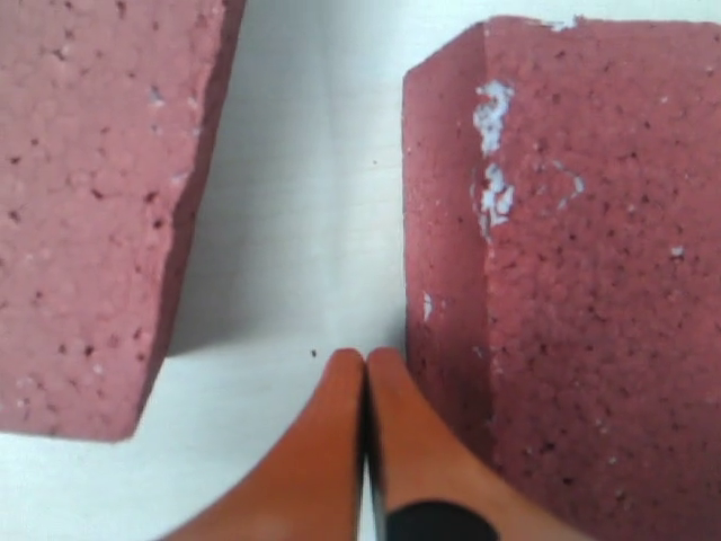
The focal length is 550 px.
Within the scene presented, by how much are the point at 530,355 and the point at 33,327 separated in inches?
3.23

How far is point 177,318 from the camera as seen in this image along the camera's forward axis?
0.455ft

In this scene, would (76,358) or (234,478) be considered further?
(234,478)

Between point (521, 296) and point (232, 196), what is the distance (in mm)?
76

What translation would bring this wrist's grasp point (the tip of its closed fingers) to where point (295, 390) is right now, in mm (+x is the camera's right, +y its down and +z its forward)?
(-19, 7, 27)

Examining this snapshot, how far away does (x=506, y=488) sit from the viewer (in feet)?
0.224

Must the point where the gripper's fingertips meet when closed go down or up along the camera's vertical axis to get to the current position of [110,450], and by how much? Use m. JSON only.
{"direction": "down", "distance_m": 0.019}

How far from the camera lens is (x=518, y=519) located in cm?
6.0

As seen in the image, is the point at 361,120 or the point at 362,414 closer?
the point at 362,414

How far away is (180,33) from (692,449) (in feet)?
0.382

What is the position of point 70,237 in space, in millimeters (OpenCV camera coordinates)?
(-45, -1, 87)

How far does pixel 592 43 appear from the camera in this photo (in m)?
0.100

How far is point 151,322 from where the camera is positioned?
0.090 metres

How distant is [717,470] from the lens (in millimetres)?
106

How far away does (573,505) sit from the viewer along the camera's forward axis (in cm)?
10.2

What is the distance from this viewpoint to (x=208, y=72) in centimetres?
8.9

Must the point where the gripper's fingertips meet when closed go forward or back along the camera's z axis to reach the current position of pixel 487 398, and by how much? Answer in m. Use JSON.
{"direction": "back", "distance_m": 0.019}

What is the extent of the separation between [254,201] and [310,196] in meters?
0.014

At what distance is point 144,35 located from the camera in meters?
0.087

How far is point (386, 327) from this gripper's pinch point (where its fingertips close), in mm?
33

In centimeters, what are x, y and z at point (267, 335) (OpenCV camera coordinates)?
(-2.4, 2.3, 14.4)

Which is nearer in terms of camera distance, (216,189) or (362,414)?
(362,414)

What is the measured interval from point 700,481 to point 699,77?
0.076m

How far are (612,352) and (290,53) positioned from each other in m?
0.100

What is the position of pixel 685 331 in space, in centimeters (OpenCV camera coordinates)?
(6.0, 1.6, 10.4)
